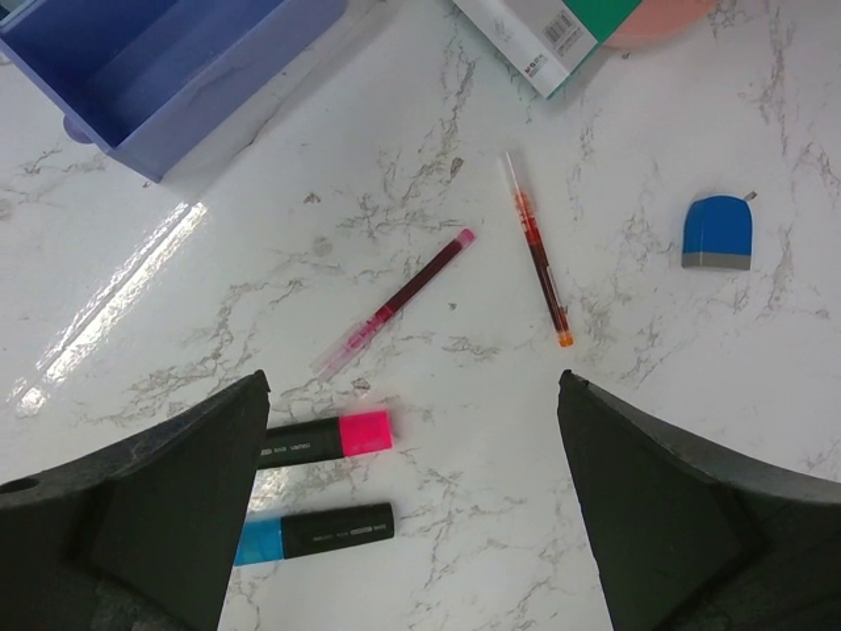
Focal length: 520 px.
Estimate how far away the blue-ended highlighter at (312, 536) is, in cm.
32.8
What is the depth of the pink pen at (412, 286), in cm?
34.9
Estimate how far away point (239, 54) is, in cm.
26.8
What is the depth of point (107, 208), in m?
0.320
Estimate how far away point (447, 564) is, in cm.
36.2
